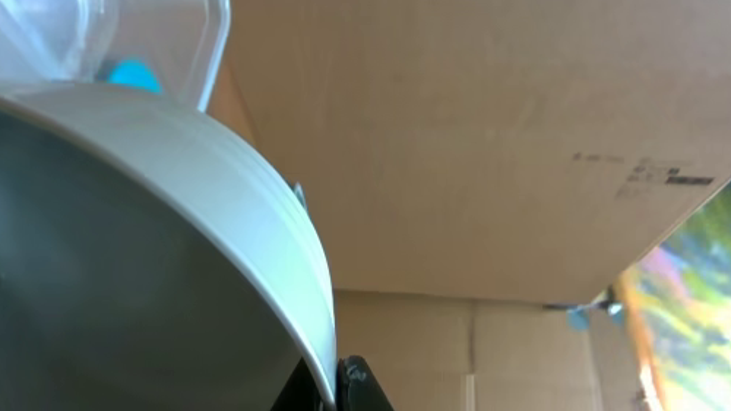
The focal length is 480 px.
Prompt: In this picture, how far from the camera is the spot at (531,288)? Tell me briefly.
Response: Maybe 118.1 centimetres.

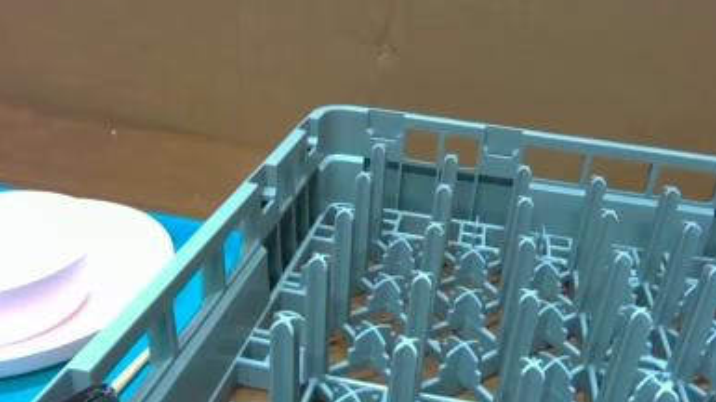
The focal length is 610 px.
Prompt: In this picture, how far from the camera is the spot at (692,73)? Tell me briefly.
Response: Maybe 50.5 centimetres.

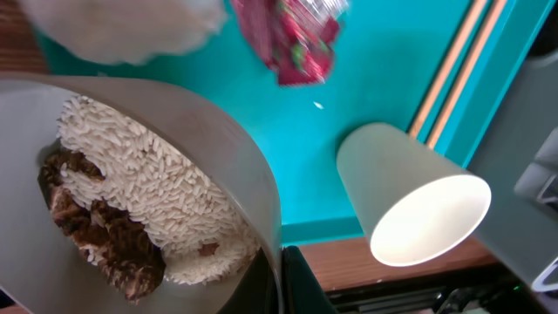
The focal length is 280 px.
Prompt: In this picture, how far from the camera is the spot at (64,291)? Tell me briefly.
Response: Maybe 11.5 centimetres.

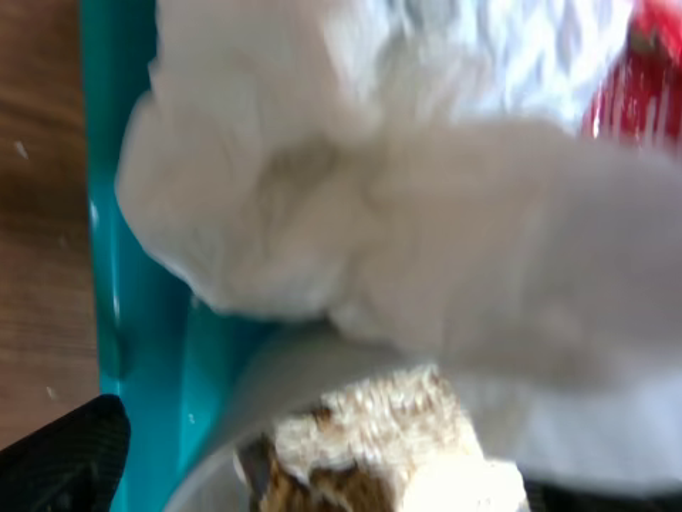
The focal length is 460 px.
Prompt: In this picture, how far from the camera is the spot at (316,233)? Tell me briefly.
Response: Maybe 7.5 centimetres.

